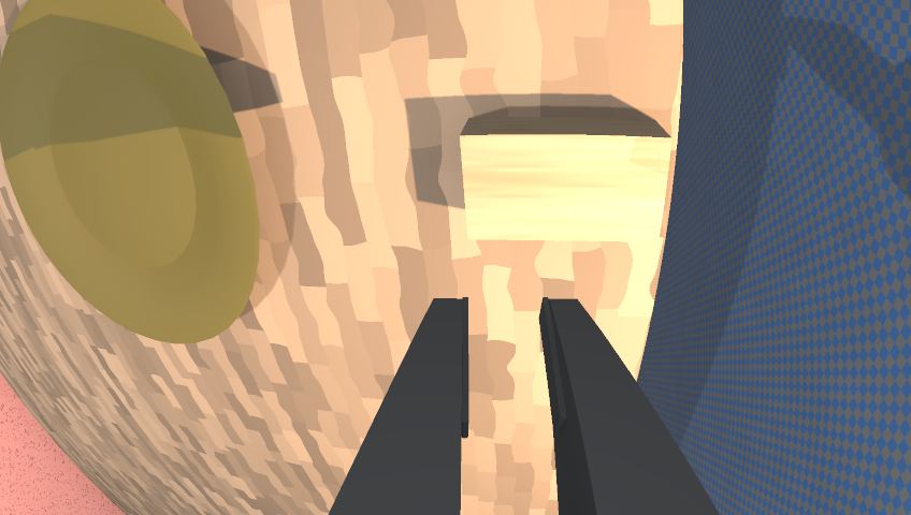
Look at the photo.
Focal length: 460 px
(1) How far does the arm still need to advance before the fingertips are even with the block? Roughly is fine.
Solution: Close to 7 cm.
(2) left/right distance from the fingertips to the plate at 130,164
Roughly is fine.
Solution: Should be 21 cm left.
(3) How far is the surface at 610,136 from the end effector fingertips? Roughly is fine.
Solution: Approximately 9 cm.
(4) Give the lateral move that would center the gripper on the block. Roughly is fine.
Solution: Maybe 3 cm right.
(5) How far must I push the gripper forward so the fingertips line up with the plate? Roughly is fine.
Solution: 13 cm ahead.
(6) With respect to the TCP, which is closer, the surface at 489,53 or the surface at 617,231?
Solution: It's the surface at 617,231 that's closer.
